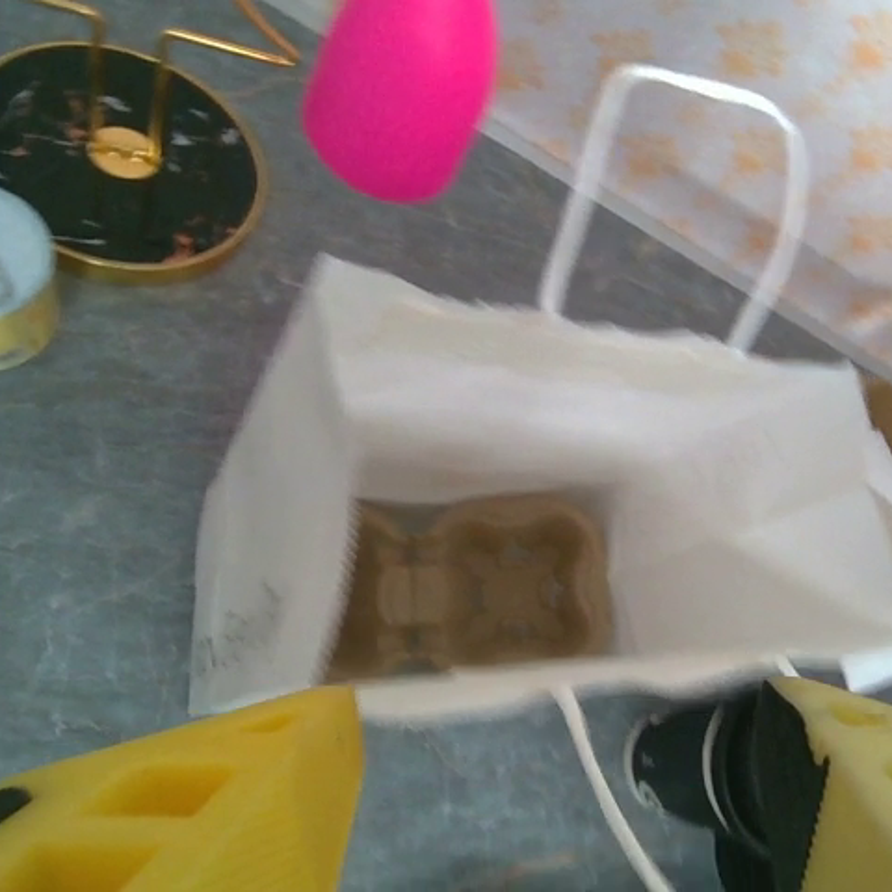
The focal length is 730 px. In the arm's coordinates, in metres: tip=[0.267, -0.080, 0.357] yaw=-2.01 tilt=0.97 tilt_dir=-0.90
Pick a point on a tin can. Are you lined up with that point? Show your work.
Tin can: pixel (8, 259)
Going straight down, the gripper lands at: (198, 734)
Offset right in the image ~ -0.123 m
Offset up in the image ~ 0.210 m
Image right, in the arm's axes = (cos(yaw), sin(yaw)) = (cos(-2.01), sin(-2.01)) = (-0.425, -0.905)
Image up, in the arm's axes = (-sin(yaw), cos(yaw)) = (0.905, -0.425)
Move = offset right * image right + offset up * image up = -0.123 * (-0.425, -0.905) + 0.210 * (0.905, -0.425) = (0.242, 0.022) m
Goal = tip + move = (0.267, -0.080) + (0.242, 0.022) = (0.509, -0.058) m
Length of the move = sqrt(0.242**2 + 0.022**2) = 0.243 m
Lined up (within 0.02 m)? 0.243 >= 0.02, so no
